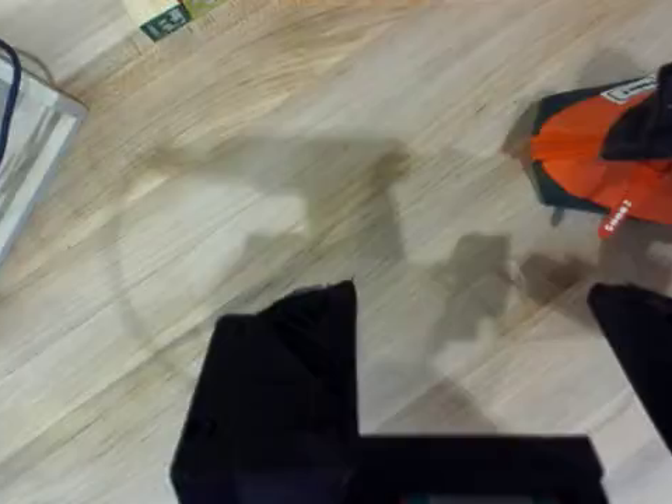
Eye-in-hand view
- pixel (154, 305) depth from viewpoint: 0.357 meters
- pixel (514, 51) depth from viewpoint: 0.358 meters
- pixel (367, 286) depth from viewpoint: 0.363 meters
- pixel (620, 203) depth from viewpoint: 0.300 meters
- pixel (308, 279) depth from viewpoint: 0.361 meters
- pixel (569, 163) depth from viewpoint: 0.315 meters
